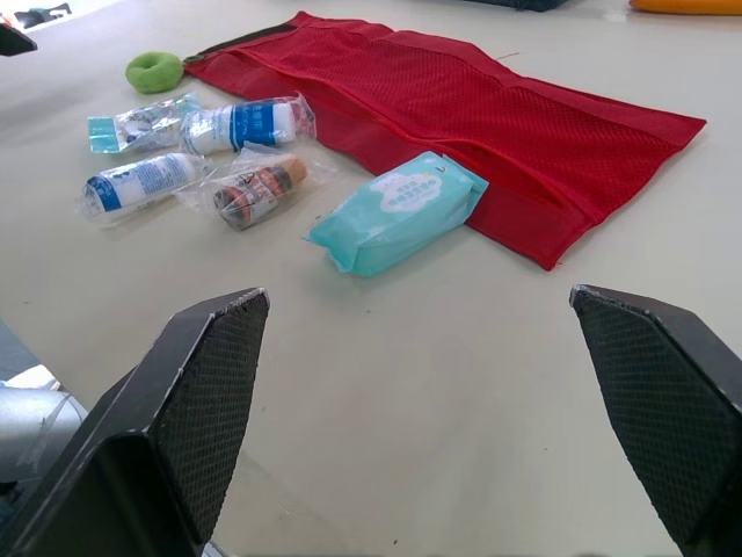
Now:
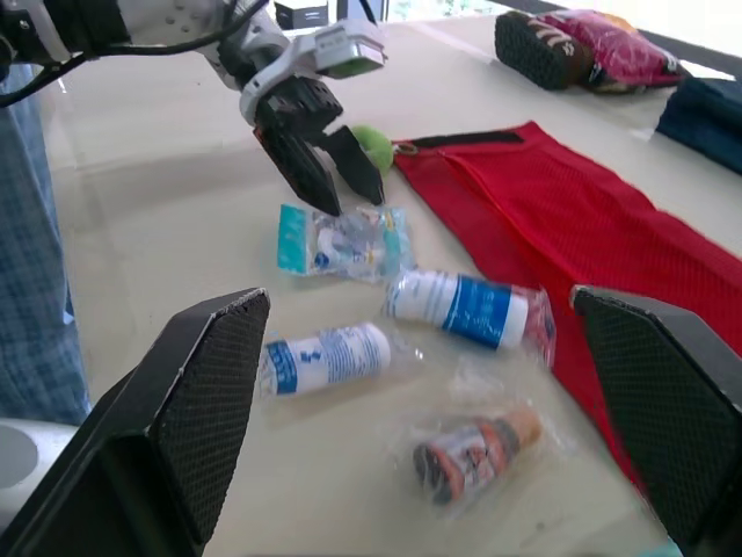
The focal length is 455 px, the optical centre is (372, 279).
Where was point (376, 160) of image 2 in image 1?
[163, 70]
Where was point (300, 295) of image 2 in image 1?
[119, 165]
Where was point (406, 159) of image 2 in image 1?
[196, 66]
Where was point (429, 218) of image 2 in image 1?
[221, 94]
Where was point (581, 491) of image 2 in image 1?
[339, 189]
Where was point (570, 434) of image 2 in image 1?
[333, 167]
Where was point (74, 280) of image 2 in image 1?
out of view
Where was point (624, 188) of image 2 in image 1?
[368, 26]
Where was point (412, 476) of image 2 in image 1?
[218, 221]
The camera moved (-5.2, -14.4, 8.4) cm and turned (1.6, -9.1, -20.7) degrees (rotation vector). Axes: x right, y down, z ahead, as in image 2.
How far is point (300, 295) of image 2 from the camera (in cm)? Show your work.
Same point in image 1: (119, 165)
Lens distortion: small
Without the rotation = (119, 165) rotated by (-1.6, 9.1, 20.7) degrees = (256, 121)
Disparity in y = 121 - 295 = -174 px
Pixels from centre = 121 - 279 = -158 px
Depth = (focal length · move down - pixels from centre · move ahead) / disparity = (455 · (-14.4) - (-158) · 8.4) / (-174) = (-6552 - (-1327.2)) / (-174) = -5224.8 / (-174) = 30.0 cm
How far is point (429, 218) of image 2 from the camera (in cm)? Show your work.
Same point in image 1: (221, 94)
Lens distortion: small
Without the rotation = (221, 94) rotated by (-1.6, 9.1, 20.7) degrees = (366, 86)
Disparity in y = 86 - 218 = -132 px
Pixels from centre = 86 - 279 = -193 px
Depth = (focal length · move down - pixels from centre · move ahead) / disparity = (455 · (-14.4) - (-193) · 8.4) / (-132) = (-6552 - (-1621.2)) / (-132) = -4930.8 / (-132) = 37.4 cm
